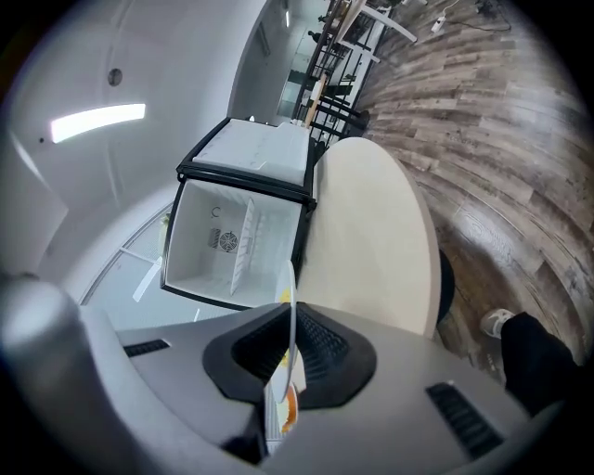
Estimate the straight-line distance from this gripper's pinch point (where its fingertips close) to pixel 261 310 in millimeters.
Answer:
23

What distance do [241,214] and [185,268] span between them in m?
0.344

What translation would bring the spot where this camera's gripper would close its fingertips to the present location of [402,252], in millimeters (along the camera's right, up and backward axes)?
(123, 37, -25)

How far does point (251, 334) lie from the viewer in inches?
2.48

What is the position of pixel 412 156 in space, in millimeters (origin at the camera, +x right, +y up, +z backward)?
(898, 630, -805)

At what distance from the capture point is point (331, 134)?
1.961 m

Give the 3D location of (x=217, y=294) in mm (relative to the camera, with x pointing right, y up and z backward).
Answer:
(-275, -199, -437)

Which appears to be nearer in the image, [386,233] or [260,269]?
[386,233]

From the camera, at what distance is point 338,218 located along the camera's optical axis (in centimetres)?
30.5

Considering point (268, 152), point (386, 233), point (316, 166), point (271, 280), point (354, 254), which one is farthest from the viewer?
point (271, 280)

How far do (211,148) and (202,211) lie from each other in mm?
271

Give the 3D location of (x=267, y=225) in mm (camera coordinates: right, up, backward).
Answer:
(-135, 58, -662)

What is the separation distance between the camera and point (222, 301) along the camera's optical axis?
41.8cm

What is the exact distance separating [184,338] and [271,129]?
725mm

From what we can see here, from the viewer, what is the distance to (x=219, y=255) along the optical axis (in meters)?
0.613

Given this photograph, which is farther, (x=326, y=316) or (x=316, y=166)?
(x=316, y=166)

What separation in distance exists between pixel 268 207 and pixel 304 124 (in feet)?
5.712

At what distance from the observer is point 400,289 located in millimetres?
122

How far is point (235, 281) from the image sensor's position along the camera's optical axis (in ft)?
1.589

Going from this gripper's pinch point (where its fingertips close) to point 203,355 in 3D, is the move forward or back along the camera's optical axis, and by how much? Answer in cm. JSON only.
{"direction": "back", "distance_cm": 6.6}

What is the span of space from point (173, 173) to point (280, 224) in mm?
3230

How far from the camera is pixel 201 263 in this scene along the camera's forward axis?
0.594 meters

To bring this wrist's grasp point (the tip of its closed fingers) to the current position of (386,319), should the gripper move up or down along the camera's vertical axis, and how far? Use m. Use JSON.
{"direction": "down", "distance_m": 0.038}

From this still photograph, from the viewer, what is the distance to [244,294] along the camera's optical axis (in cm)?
49.3

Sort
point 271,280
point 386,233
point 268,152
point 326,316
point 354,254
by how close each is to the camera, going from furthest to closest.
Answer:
point 271,280, point 268,152, point 354,254, point 386,233, point 326,316

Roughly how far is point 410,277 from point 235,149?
59.9 centimetres

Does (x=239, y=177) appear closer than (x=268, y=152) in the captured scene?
Yes
